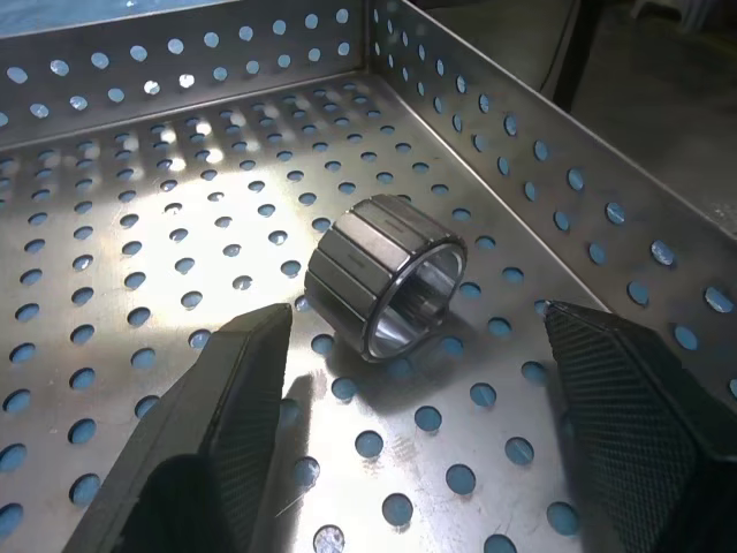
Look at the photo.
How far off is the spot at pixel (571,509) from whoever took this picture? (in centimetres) Maybe 9.3 cm.
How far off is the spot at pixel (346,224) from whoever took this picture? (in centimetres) Maybe 10.7 cm.
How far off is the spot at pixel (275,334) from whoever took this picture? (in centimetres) Maybe 9.2 cm.
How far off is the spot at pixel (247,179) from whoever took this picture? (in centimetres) Maybe 16.9 cm.
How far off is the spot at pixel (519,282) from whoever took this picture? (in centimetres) Maybe 13.4 cm.
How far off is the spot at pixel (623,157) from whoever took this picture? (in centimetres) Maybe 11.2 cm.
